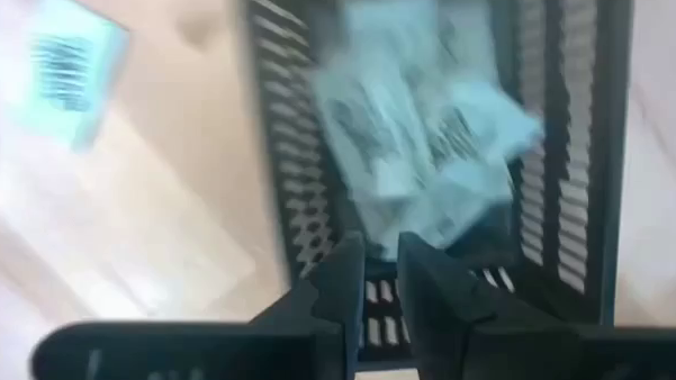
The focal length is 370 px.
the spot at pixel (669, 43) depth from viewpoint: 15 centimeters
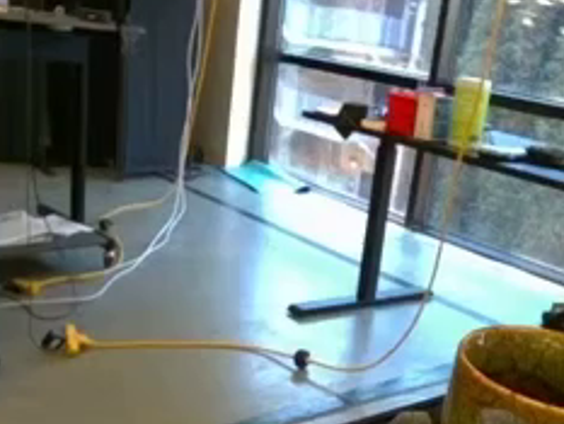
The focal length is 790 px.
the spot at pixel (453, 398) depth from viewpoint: 35 centimeters
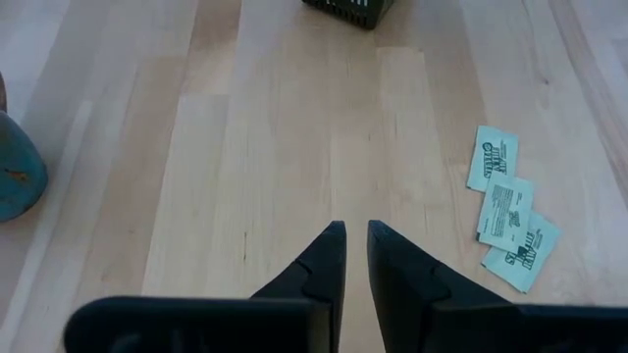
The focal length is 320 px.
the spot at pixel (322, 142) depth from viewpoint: 28 centimeters
